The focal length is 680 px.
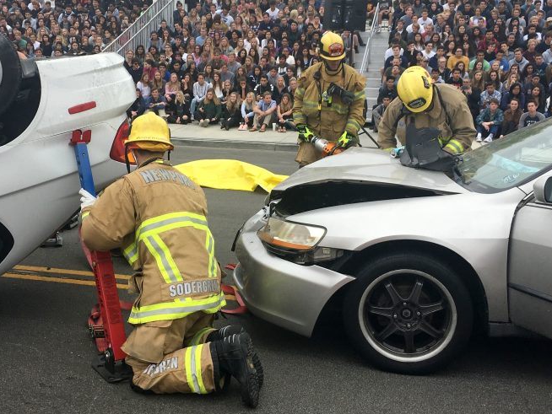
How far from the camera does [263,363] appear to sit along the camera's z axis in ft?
12.6

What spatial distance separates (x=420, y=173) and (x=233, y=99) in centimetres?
1269

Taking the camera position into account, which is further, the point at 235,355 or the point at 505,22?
the point at 505,22

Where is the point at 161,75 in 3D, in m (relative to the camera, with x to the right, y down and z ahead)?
(-3.08, -3.54, 18.08)

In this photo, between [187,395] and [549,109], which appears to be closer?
[187,395]

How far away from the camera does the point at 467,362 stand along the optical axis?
3.87 m

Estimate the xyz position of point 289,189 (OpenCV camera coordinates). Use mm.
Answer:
(79, -110, 4193)

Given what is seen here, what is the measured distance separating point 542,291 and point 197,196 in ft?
5.86

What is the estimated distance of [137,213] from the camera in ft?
11.3

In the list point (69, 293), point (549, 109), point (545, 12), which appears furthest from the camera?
point (545, 12)

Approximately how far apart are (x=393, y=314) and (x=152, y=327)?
1.25 meters

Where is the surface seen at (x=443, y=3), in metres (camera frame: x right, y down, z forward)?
(4.68, -5.70, 19.12)

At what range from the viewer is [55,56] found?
175 inches

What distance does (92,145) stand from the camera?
173 inches

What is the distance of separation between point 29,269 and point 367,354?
300 cm

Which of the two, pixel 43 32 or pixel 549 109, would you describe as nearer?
pixel 549 109

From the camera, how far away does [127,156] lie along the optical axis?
3850 millimetres

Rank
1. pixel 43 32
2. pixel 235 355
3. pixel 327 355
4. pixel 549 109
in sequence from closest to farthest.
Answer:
pixel 235 355 → pixel 327 355 → pixel 549 109 → pixel 43 32

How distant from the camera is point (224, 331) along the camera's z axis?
3383 mm

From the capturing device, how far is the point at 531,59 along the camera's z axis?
15.5 meters

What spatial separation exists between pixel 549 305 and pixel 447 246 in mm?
537

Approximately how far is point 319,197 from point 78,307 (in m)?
1.83

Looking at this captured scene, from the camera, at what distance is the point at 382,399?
3.45 meters
